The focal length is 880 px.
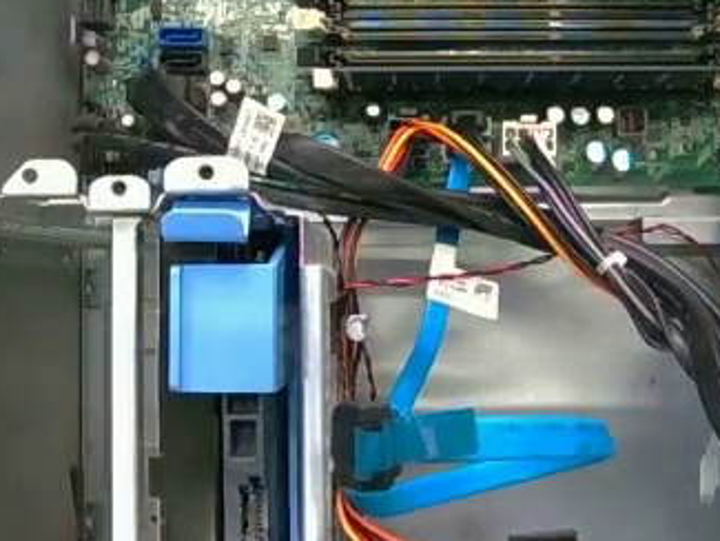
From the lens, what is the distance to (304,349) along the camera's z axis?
0.191m

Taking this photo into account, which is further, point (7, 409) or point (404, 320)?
point (404, 320)

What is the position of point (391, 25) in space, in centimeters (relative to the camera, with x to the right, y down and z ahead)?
(1.1, -8.7, 31.1)

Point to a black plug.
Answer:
(373, 446)

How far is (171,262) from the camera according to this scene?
7.28 inches

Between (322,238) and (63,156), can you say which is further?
(63,156)

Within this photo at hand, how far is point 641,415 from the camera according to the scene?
0.331m

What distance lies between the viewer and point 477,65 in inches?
11.68

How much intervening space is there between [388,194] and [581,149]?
9.3cm

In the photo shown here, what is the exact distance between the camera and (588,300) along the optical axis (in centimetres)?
33.4

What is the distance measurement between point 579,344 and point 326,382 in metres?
0.165

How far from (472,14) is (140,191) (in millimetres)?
172

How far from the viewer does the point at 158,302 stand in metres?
0.189

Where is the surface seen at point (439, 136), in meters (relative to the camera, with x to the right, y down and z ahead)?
(0.026, -0.043, 0.282)

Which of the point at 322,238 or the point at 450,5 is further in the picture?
the point at 450,5

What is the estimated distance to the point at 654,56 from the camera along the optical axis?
0.307 metres

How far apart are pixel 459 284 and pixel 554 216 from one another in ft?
0.119

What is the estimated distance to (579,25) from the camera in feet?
1.008
